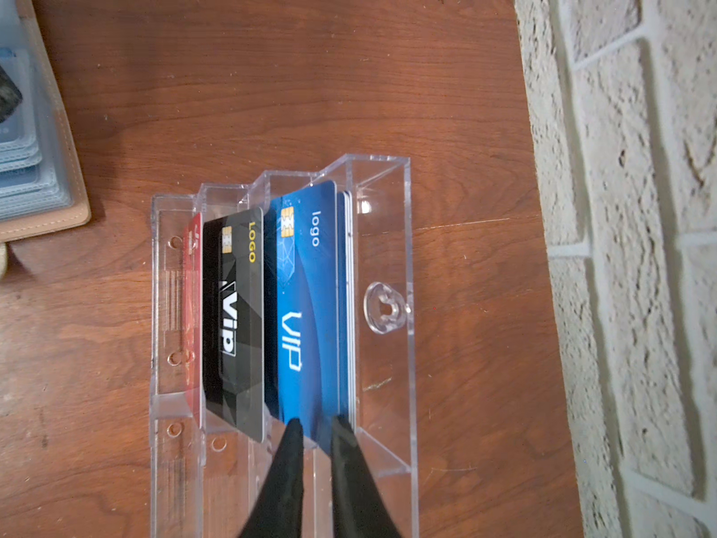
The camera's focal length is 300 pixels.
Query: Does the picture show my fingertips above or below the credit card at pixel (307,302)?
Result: Below
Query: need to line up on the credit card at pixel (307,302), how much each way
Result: Left by 0.6 cm / up by 2.7 cm
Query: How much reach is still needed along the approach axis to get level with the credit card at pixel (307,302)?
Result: 3.1 cm
